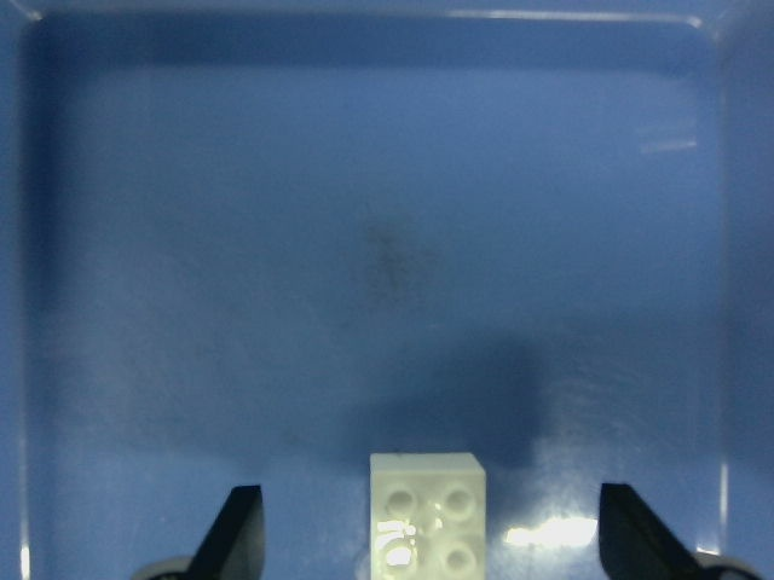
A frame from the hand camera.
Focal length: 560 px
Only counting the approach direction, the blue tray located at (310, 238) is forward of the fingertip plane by 0.9 inches.
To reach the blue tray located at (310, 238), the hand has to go left.
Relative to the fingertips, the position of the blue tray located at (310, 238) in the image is higher.
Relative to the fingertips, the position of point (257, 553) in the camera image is lower.
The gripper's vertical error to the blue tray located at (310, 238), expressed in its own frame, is 2.8 inches up.
